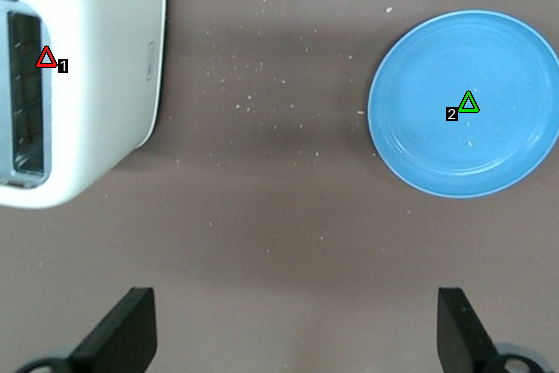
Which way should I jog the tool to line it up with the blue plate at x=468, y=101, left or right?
right
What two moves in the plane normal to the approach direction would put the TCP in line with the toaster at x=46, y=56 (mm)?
192 to the left; 89 up
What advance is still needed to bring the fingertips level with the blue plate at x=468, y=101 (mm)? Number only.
339
